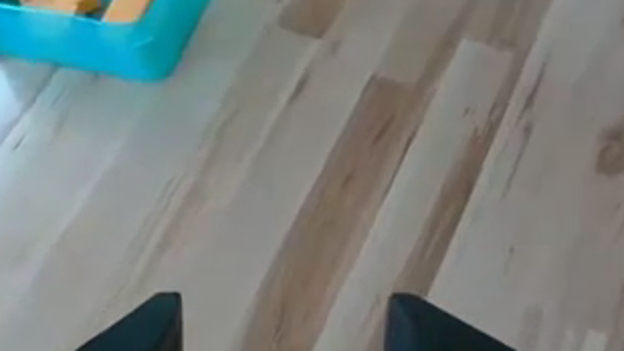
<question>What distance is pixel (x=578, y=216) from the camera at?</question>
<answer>0.378 m</answer>
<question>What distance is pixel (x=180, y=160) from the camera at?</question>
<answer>0.426 m</answer>
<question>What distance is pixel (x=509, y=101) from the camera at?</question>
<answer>0.423 m</answer>
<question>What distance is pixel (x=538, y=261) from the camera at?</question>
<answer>0.367 m</answer>
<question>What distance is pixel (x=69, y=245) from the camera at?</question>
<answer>0.401 m</answer>
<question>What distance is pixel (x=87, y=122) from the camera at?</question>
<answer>0.452 m</answer>
